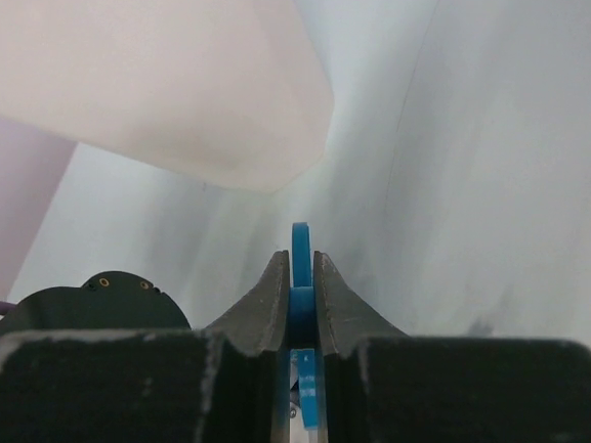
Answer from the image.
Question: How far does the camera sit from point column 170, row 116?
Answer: About 242mm

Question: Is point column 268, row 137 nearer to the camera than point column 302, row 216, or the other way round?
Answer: Point column 268, row 137

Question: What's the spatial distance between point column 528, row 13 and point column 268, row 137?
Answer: About 259mm

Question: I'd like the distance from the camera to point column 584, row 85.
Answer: About 313mm

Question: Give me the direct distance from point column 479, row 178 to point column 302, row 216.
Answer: About 163mm

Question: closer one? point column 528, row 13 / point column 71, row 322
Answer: Point column 71, row 322

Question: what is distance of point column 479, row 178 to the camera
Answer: About 330mm

